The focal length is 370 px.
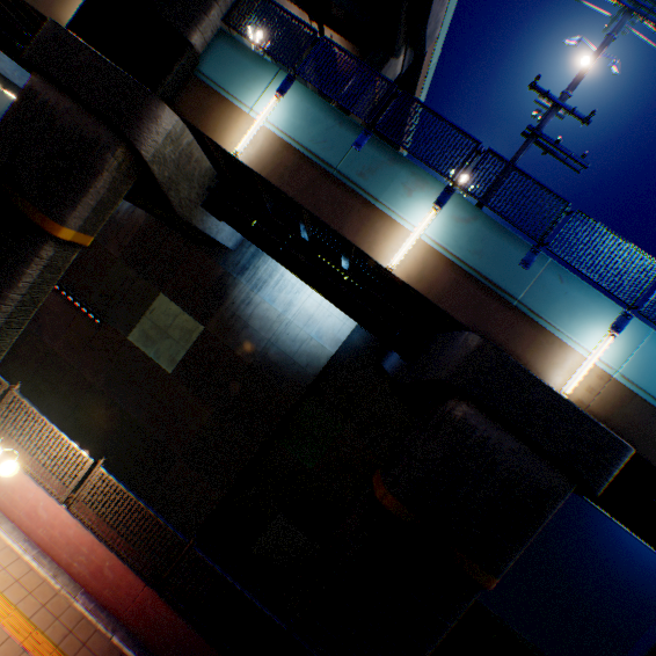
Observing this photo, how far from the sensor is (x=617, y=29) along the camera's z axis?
9.59 meters

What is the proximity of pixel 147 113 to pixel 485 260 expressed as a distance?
922 cm

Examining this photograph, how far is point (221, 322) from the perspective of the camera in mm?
18721

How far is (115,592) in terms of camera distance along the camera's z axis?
7539mm

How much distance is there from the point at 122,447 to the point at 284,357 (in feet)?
32.2

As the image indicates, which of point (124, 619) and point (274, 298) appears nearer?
point (124, 619)

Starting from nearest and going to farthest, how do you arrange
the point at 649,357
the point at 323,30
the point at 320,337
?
the point at 649,357 → the point at 320,337 → the point at 323,30

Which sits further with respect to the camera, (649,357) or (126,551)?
(649,357)

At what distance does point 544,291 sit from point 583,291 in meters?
0.90

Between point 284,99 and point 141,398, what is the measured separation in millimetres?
16021

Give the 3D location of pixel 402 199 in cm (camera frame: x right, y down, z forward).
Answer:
(187, -326, 938)

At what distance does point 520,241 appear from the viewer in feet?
30.3

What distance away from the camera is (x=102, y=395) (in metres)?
19.2

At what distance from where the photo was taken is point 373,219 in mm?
9470

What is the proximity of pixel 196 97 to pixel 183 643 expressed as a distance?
501 inches

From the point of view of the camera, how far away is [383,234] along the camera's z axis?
31.0ft

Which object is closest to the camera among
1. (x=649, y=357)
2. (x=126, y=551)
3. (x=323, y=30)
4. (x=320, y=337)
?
(x=126, y=551)

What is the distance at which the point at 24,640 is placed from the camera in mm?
6288

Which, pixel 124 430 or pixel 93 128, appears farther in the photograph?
pixel 124 430

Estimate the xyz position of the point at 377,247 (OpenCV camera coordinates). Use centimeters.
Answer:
(124, -208, 947)

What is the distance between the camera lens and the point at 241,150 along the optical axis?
9.57m

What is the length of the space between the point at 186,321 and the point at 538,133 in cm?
1641

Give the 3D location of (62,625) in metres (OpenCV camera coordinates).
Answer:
(-4.93, 5.48, 6.83)
